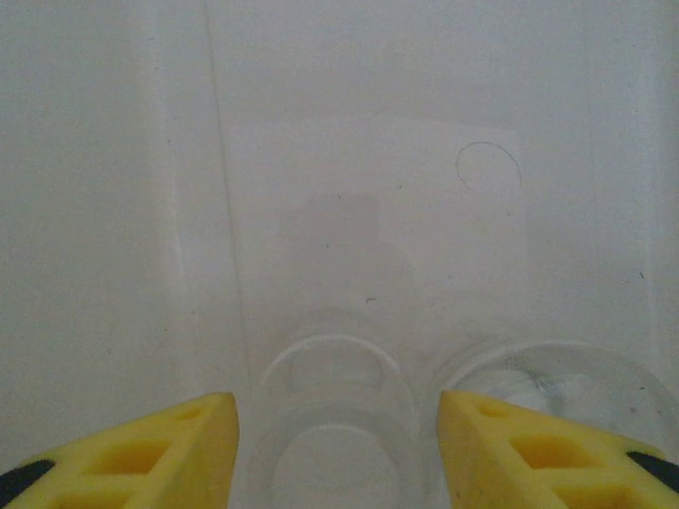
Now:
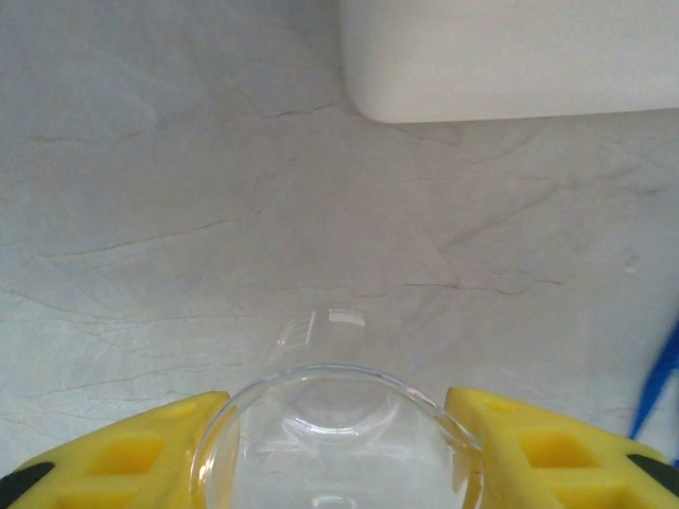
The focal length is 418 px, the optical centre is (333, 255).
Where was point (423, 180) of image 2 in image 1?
out of view
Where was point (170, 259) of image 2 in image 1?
out of view
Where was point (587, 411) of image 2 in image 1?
out of view
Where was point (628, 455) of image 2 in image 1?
on the gripper
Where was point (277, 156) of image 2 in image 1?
out of view
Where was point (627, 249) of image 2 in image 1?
out of view
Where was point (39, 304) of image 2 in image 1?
out of view
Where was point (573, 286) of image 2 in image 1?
out of view
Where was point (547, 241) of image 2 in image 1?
out of view
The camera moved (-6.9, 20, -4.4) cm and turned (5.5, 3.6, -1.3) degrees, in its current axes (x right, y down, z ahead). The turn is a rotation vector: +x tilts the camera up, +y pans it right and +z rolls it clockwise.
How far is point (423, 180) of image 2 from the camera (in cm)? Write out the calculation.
Match in image 1: out of view, so can't triangulate
Depth by eye ≈ 19.6 cm
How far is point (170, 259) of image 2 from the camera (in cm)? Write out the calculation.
Match in image 1: out of view, so can't triangulate
Depth by eye ≈ 18.9 cm
